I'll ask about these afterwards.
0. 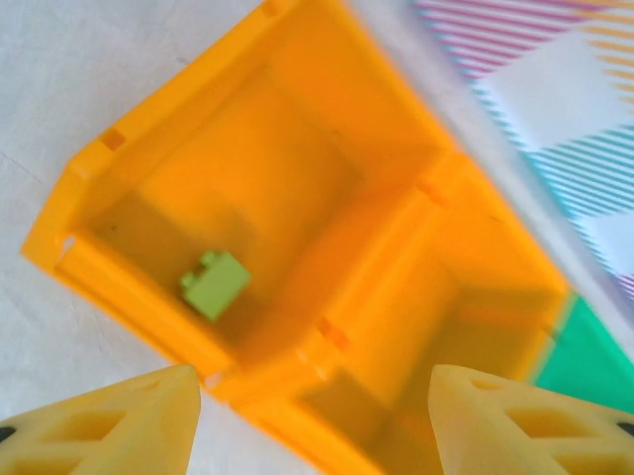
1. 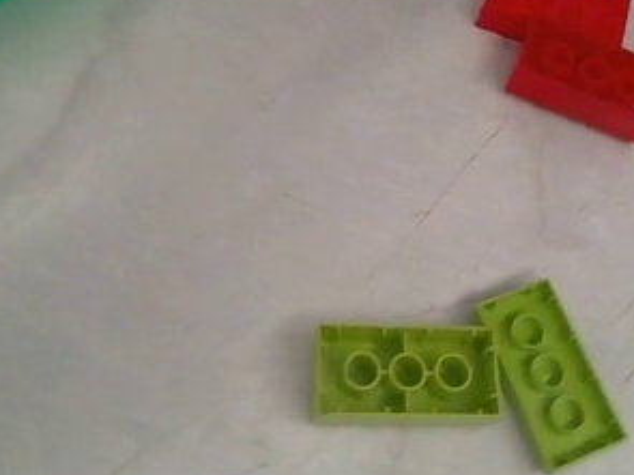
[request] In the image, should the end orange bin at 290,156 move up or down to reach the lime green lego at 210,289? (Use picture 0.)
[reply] Down
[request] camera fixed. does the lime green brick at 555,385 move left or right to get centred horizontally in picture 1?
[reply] Left
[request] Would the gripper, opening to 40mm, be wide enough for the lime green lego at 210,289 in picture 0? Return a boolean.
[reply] True
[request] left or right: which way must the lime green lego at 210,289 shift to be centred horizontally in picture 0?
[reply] Right
